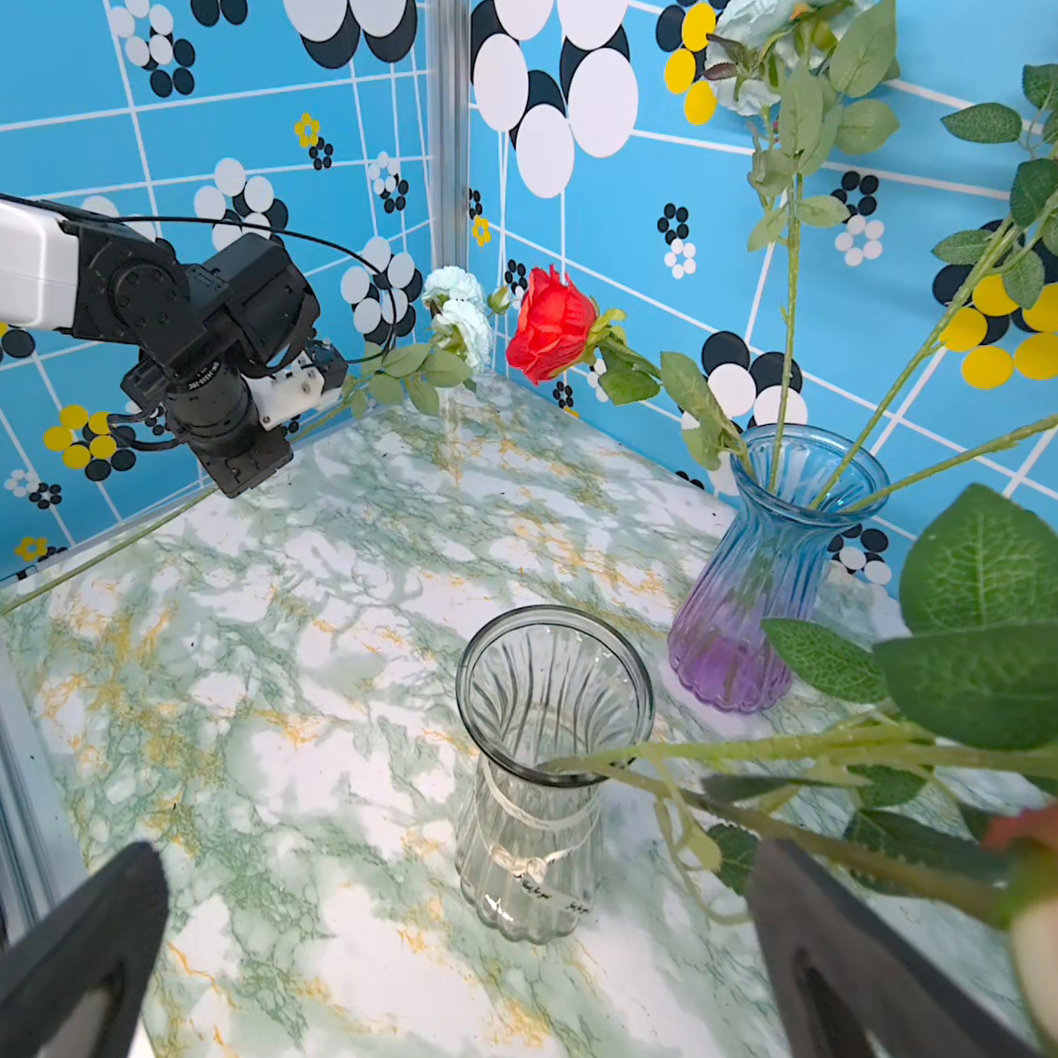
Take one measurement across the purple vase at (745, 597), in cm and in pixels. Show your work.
Physical size ≈ 22.3 cm
Edges: (696, 695), (830, 433)
Apparent size = √((830 − 696)² + (695 − 433)²) = 294 px
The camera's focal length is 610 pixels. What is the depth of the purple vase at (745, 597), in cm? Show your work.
Depth = focal length × physical size ÷ apparent size = 610 × 22.3 ÷ 294 = 46.3 cm
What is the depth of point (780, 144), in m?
0.445
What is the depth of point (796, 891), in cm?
8.4
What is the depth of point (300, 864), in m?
0.451
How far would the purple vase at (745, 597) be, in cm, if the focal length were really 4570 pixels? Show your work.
Depth = focal length × physical size ÷ apparent size = 4570 × 22.3 ÷ 294 = 346.6 cm
